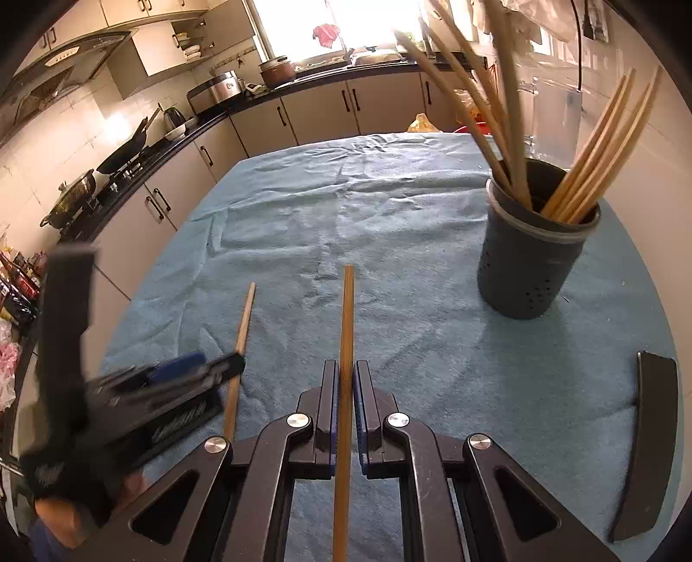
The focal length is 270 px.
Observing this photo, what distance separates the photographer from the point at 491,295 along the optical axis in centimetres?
18.2

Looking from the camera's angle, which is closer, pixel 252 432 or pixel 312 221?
pixel 252 432

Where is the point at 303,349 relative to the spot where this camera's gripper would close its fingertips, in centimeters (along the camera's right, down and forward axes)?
(-3.1, 0.4, 7.8)

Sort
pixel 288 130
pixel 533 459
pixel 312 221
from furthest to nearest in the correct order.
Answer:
pixel 288 130
pixel 312 221
pixel 533 459

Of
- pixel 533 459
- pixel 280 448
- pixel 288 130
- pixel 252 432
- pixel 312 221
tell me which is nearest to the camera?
pixel 280 448

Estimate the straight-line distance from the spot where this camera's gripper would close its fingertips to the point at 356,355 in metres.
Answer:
0.07

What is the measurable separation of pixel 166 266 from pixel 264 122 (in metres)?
1.33

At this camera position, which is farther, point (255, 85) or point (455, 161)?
point (255, 85)

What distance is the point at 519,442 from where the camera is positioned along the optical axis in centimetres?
12.5

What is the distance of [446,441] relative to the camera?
6.7 centimetres

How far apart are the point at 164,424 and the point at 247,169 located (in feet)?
1.71

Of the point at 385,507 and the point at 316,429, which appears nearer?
the point at 316,429

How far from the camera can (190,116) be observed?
1349mm

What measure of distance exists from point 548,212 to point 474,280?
3.53 inches

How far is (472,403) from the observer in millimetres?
151

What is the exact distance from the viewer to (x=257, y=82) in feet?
4.51

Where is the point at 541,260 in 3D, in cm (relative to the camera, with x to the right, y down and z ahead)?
(12.0, -2.3, 12.4)

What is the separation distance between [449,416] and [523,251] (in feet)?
0.37

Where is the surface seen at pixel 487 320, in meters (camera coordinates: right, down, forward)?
(0.113, 0.017, 0.184)

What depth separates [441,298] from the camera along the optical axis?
0.21 meters

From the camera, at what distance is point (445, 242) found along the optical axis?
0.785 ft

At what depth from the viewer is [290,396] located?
0.18m

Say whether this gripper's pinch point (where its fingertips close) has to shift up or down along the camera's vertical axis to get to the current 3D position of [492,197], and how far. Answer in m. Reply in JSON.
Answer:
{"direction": "up", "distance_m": 0.100}

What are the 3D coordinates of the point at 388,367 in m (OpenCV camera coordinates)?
(0.034, 0.049, 0.183)

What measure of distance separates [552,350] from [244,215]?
398 millimetres

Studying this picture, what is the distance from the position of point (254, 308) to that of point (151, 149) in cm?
153.6

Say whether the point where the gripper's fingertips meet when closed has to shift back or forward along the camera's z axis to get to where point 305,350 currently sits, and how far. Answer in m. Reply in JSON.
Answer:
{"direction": "forward", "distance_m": 0.077}
